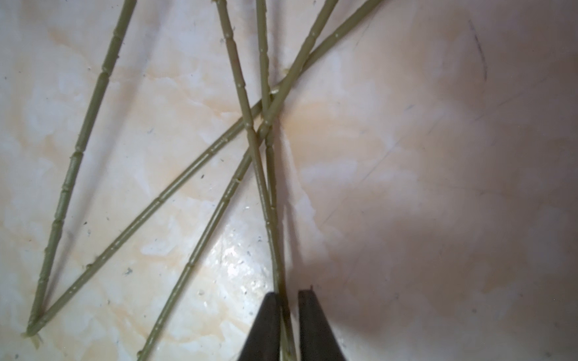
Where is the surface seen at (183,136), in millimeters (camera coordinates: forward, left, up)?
(111, 53, 21)

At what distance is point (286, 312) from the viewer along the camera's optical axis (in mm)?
101

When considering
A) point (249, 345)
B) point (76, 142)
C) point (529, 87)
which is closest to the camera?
point (249, 345)

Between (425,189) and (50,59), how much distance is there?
0.204m

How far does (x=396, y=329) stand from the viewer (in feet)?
0.319

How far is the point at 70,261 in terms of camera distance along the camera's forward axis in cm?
12.4

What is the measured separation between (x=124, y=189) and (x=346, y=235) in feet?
0.382

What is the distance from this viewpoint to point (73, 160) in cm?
11.8

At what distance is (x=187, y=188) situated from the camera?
0.111m

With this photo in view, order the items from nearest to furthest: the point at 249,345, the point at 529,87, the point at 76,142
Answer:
the point at 249,345
the point at 529,87
the point at 76,142

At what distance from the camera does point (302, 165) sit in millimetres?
102

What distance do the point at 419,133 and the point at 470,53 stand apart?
0.034 metres

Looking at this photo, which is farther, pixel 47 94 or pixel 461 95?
pixel 47 94

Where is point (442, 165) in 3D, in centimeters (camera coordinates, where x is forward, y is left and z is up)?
(9.3, -6.4, 0.6)

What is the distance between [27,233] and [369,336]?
0.195 meters

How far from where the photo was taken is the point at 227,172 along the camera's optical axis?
0.108 metres

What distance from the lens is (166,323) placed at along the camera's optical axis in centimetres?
11.5

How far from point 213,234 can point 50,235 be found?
0.095m

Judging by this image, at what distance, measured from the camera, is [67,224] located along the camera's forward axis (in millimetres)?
124

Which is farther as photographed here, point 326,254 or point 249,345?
point 326,254

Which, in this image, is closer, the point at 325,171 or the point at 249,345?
the point at 249,345

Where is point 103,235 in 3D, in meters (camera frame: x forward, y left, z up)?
(0.120, 0.102, -0.028)

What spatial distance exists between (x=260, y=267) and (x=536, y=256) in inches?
4.49
